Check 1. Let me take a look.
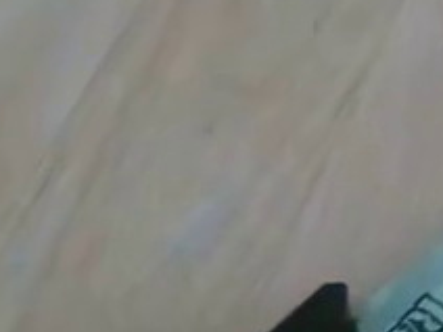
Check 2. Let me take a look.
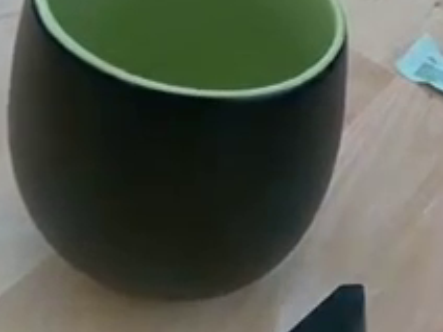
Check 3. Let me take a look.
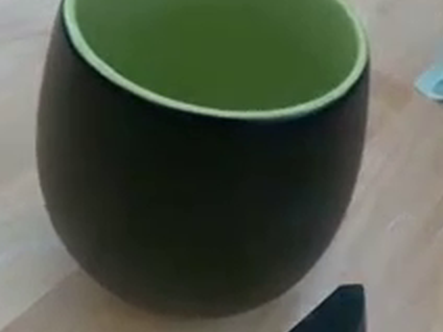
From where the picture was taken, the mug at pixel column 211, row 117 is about 17.2 cm away.
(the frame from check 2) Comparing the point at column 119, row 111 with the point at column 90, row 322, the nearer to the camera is the point at column 119, row 111.
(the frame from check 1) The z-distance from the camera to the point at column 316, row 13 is 10.8 cm.
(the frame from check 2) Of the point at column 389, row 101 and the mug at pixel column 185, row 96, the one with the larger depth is the point at column 389, row 101.
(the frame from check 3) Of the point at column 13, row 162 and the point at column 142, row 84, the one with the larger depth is the point at column 13, row 162.
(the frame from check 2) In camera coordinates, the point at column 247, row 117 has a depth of 17.6 cm.
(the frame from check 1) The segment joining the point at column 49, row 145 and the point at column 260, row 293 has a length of 4.1 cm.
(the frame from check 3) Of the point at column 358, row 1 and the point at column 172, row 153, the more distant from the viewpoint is the point at column 358, row 1.
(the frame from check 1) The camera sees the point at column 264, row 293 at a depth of 9.6 cm.
